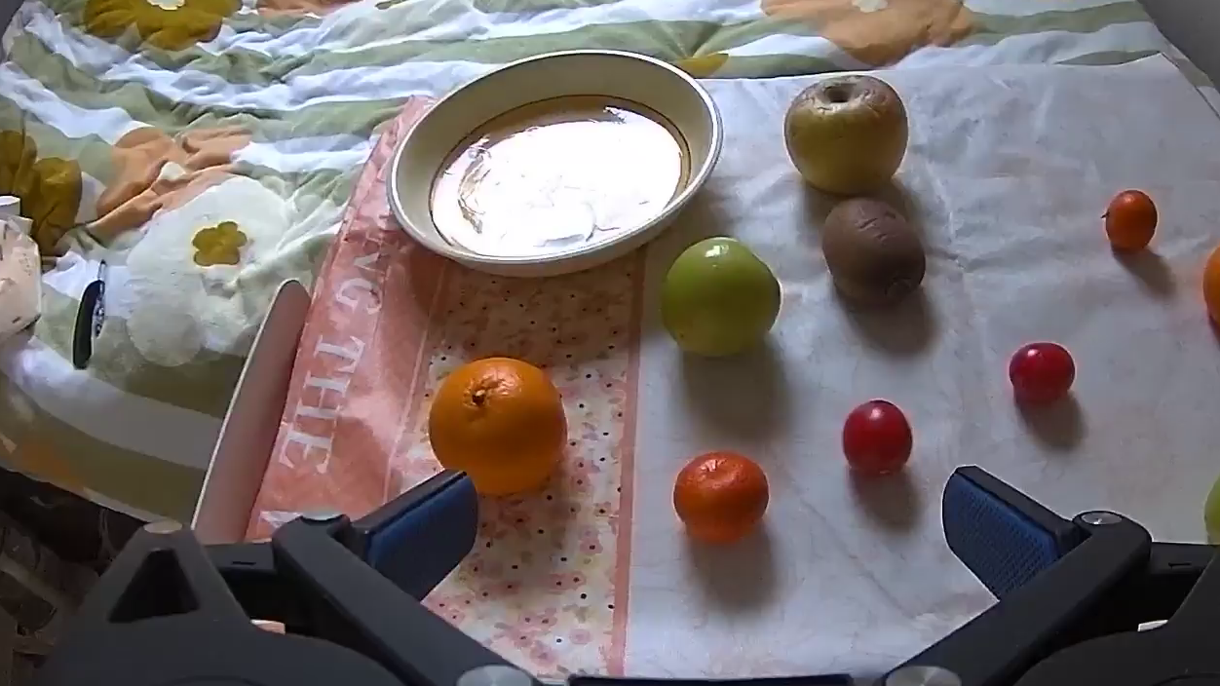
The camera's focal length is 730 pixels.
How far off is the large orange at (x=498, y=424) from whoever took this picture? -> The large orange at (x=498, y=424) sits about 28.9 centimetres away.
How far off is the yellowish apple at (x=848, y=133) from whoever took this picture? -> The yellowish apple at (x=848, y=133) sits about 39.1 centimetres away.
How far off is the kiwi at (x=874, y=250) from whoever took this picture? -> The kiwi at (x=874, y=250) sits about 36.0 centimetres away.
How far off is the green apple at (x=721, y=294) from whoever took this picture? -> The green apple at (x=721, y=294) sits about 33.2 centimetres away.
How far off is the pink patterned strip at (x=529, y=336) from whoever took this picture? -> The pink patterned strip at (x=529, y=336) sits about 37.2 centimetres away.
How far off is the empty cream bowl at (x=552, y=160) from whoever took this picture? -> The empty cream bowl at (x=552, y=160) sits about 45.2 centimetres away.
